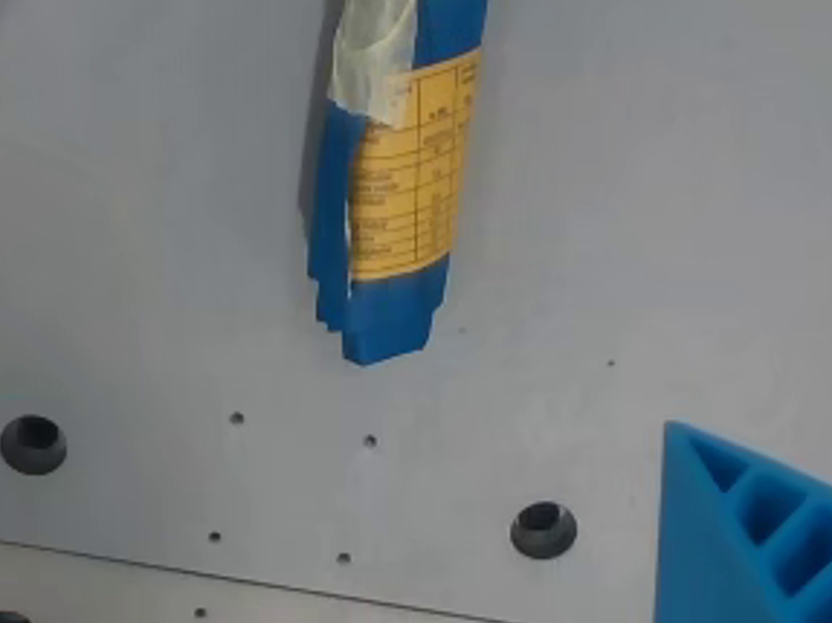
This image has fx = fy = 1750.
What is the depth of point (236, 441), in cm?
46.9
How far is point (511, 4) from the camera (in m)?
0.419
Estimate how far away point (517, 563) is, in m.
0.486
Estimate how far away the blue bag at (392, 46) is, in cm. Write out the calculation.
True span ~ 3.6 cm
Opposite edges: (333, 35), (478, 63)
Span in pixels = sqrt((478 - 333)**2 + (63 - 35)**2) = 148 px
Distance from the camera = focal length * true span / span in pixels = 1750 * 3.6 / 148 = 42.6 cm
